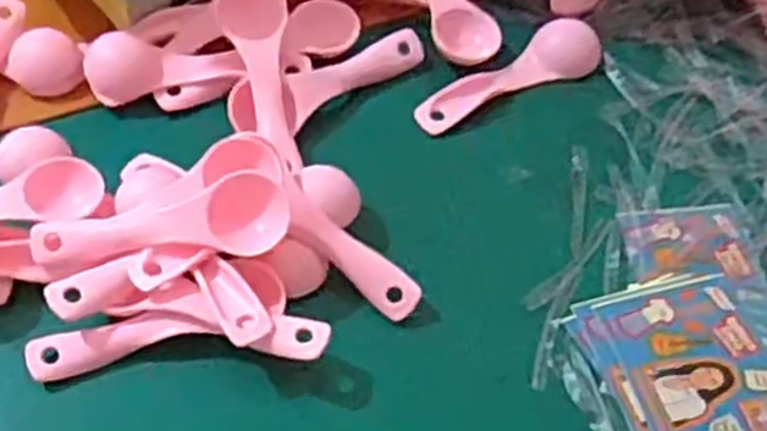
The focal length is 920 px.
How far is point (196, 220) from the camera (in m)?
0.390
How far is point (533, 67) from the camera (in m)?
0.484
